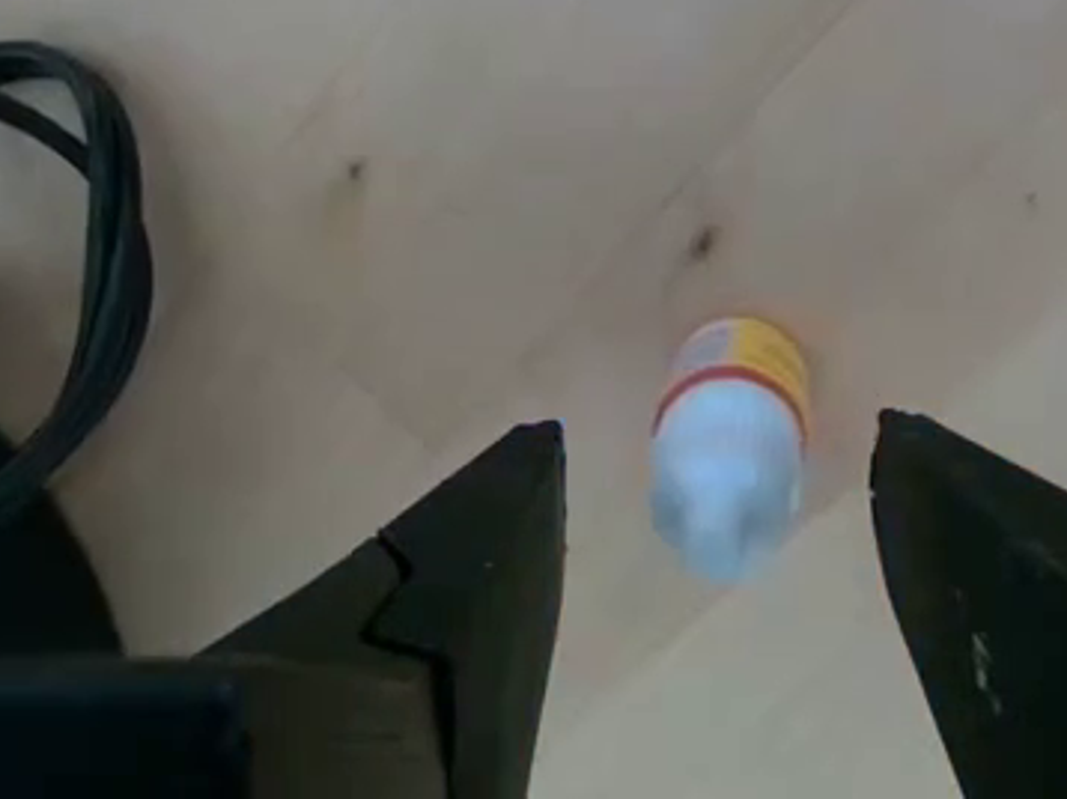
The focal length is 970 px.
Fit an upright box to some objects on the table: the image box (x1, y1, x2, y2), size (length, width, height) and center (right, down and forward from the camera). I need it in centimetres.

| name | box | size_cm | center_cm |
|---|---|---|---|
| small white bottle | [650, 316, 808, 581] | [1.7, 1.6, 4.3] | [2.4, 0.2, 11.8] |

